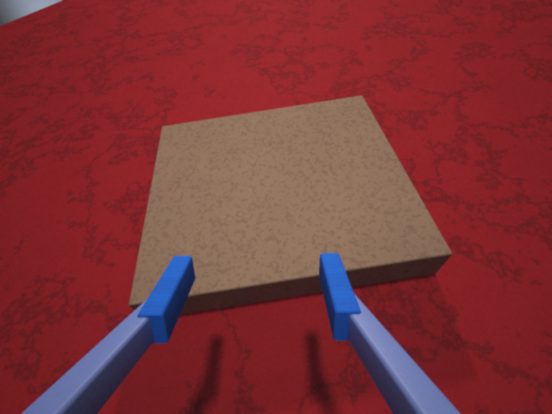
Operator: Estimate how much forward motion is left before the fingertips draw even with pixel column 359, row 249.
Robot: 2.8 inches.
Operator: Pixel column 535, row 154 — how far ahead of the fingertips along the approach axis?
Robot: 7.3 inches.
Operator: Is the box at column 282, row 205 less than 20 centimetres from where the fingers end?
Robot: Yes.
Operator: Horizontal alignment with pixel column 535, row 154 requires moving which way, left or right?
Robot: Right.
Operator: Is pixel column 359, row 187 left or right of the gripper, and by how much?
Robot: Right: 3.3 inches.
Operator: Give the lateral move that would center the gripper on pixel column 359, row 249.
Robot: Right: 2.9 inches.
